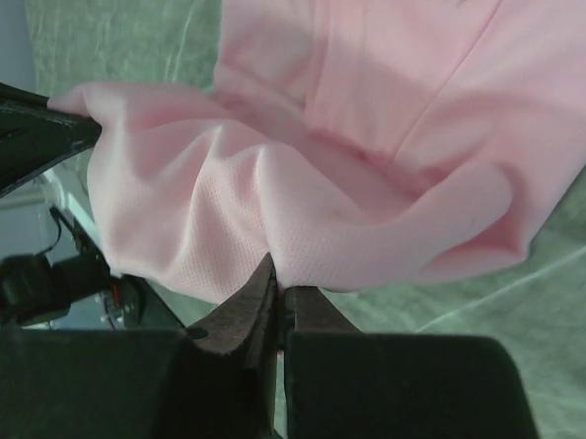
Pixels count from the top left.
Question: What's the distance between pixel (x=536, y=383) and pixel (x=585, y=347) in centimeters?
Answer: around 3.4 centimeters

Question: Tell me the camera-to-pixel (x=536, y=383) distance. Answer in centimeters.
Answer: around 20.1 centimeters

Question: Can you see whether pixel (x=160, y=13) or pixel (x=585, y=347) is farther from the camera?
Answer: pixel (x=160, y=13)

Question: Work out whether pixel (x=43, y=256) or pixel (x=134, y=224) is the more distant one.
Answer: pixel (x=43, y=256)

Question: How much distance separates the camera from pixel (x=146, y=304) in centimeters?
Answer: around 52.4 centimeters

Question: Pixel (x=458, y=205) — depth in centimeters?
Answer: around 16.1 centimeters

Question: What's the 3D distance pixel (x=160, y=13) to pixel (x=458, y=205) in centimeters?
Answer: around 30.3 centimeters

